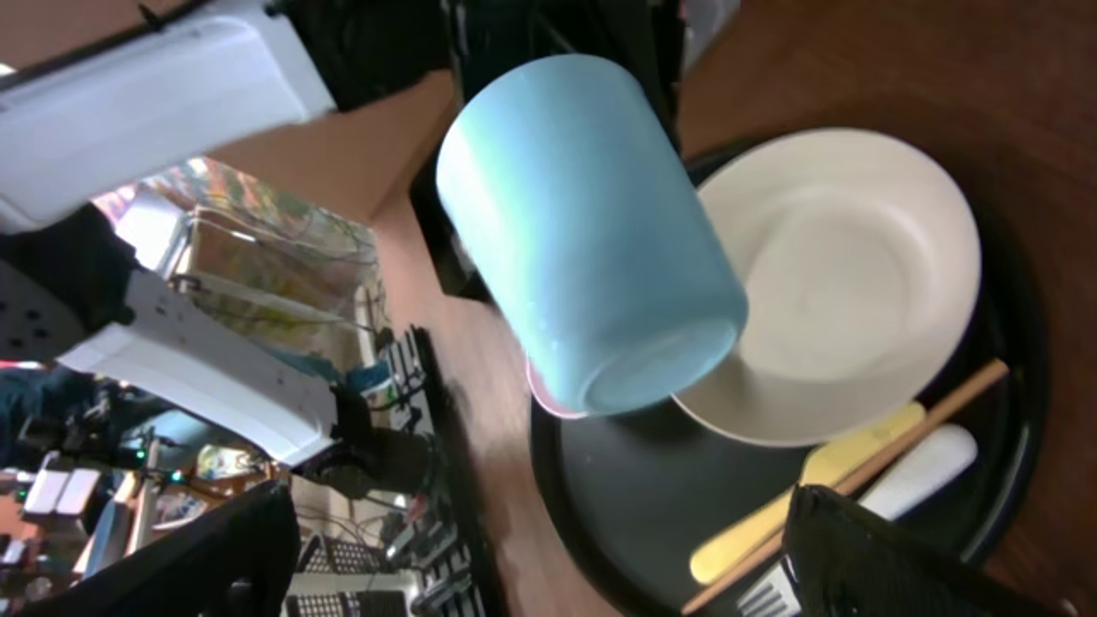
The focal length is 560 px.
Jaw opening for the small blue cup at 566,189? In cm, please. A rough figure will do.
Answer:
It's about 6 centimeters across.
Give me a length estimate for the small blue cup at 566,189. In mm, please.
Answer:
101 millimeters end to end.
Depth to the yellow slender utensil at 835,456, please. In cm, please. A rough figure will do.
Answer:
The depth is 33 centimeters.
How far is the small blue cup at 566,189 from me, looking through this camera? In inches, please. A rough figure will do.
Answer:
Maybe 6 inches.
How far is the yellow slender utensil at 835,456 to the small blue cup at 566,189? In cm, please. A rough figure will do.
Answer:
Straight line: 28 centimeters.
